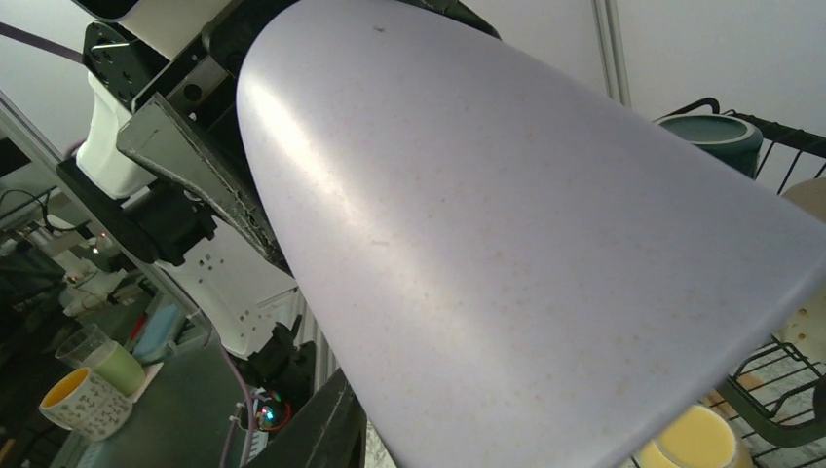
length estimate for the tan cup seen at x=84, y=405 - 0.141 m
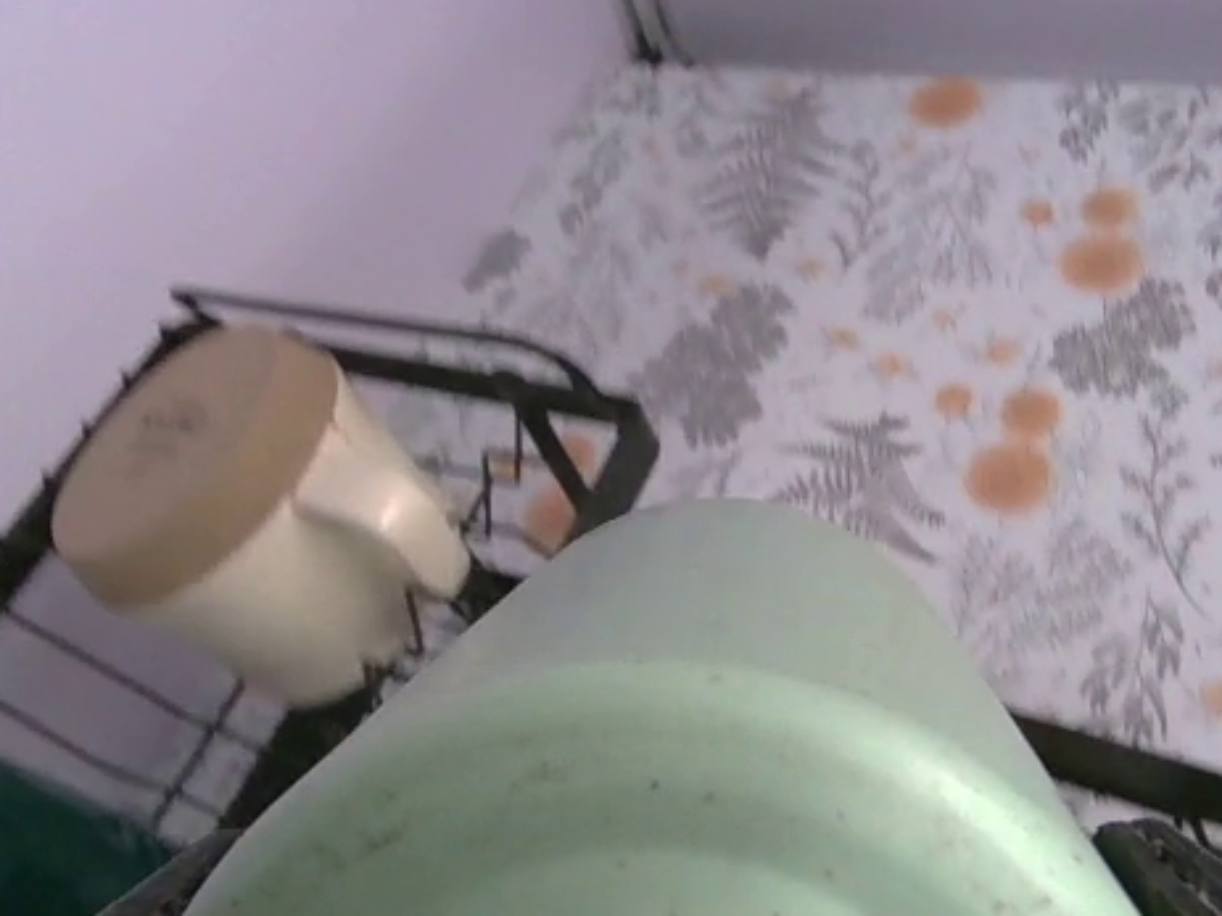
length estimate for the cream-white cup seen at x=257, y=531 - 0.113 m
